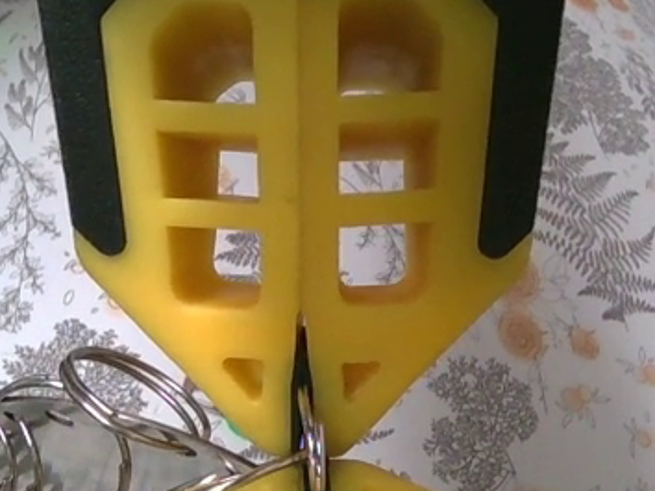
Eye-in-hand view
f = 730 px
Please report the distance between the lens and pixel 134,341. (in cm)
about 33.8 centimetres
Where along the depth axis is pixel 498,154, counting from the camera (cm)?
about 7.7 centimetres
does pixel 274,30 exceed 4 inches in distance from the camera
no
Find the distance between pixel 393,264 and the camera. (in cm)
about 40.8 centimetres
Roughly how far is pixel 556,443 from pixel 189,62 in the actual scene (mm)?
about 343 millimetres
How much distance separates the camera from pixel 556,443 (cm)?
about 37.4 centimetres
